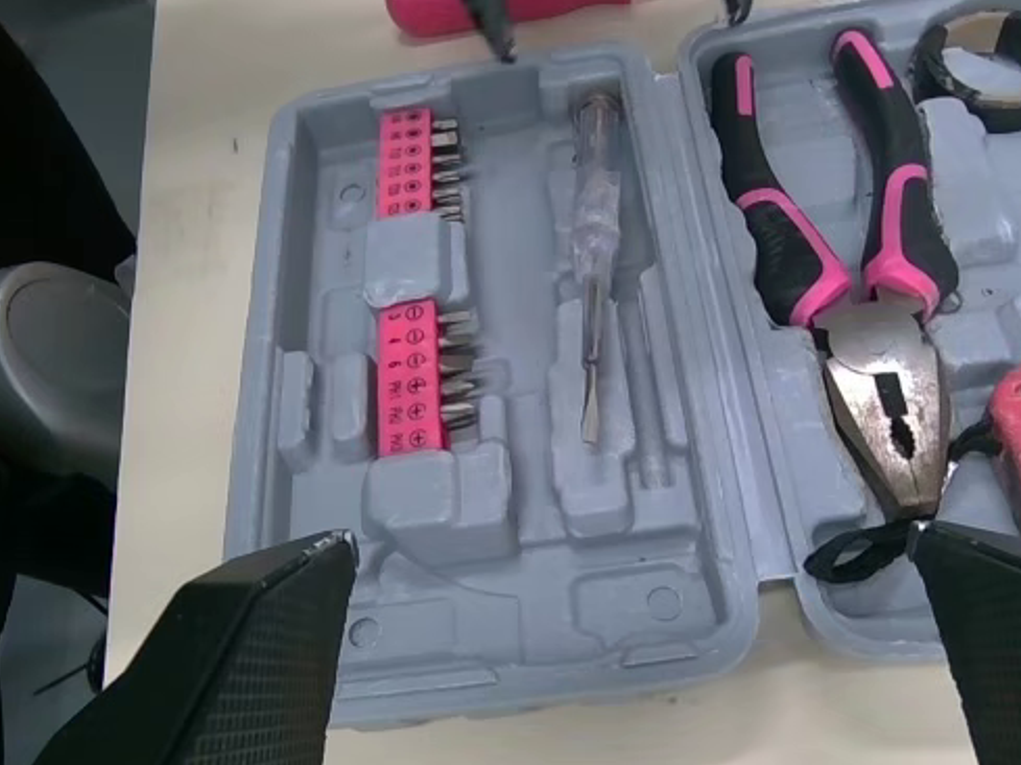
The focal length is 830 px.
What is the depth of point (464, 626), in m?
0.191
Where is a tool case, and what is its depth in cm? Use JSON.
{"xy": [539, 567], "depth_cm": 19.2}
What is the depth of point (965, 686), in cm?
9.0
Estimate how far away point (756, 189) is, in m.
0.222
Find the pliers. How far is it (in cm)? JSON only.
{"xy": [882, 366], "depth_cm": 19.4}
